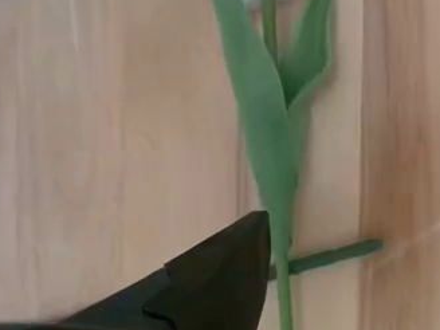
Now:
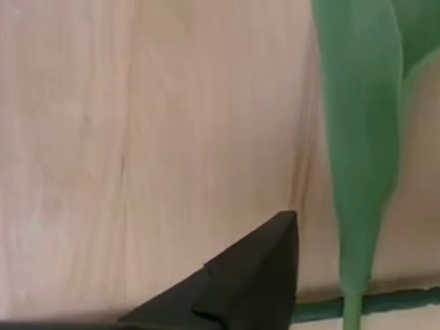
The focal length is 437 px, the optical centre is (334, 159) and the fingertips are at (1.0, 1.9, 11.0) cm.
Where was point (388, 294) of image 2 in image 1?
[308, 257]
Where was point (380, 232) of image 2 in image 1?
[296, 215]
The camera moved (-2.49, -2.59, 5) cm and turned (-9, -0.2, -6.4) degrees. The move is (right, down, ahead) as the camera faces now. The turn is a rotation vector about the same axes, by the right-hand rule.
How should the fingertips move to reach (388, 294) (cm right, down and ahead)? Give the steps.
Same point in image 1: (308, 257)
Lens distortion: small
Corrected for the turn = (308, 257) rotated by (9, 0.2, 6.4) degrees = (303, 184)
Parallax in y = 184 − 294 = -110 px
Pixels from centre = 184 − 159 = 25 px
Depth = (focal length × move down − pixels from centre × move ahead) ÷ parallax = (437 × (-2.59) − 25 × 5) ÷ (-110) = (-1131.83 − 125) ÷ (-110) = -1256.83 ÷ (-110) = 11.4 cm
Right of the camera = (x − centre x) × depth ÷ focal length = (388 − 334) × 11.4 ÷ 437 = 1.4 cm
Down from the camera = (y − centre y) × depth ÷ focal length = (294 − 159) × 11.4 ÷ 437 = 3.5 cm
From the fingertips = (right, down, depth) − fingertips = (1.4, 3.5, 11.4) − (1.0, 1.9, 11.0) = (0.4, 1.6, 0.4) cm
Between the fingers? maybe
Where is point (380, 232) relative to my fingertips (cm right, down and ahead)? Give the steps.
Same point in image 1: (296, 215)
Lens distortion: small
Corrected for the turn = (296, 215) rotated by (9, 0.2, 6.4) degrees = (296, 142)
Parallax in y = 142 − 232 = -90 px
Pixels from centre = 142 − 159 = -17 px
Depth = (focal length × move down − pixels from centre × move ahead) ÷ parallax = (437 × (-2.59) − (-17) × 5) ÷ (-90) = (-1131.83 − (-85)) ÷ (-90) = -1046.83 ÷ (-90) = 11.6 cm
Right of the camera = (x − centre x) × depth ÷ focal length = (380 − 334) × 11.6 ÷ 437 = 1.2 cm
Down from the camera = (y − centre y) × depth ÷ focal length = (232 − 159) × 11.6 ÷ 437 = 1.9 cm
From the fingertips = (right, down, depth) − fingertips = (1.2, 1.9, 11.6) − (1.0, 1.9, 11.0) = (0.2, 0.0, 0.6) cm
Between the fingers? maybe
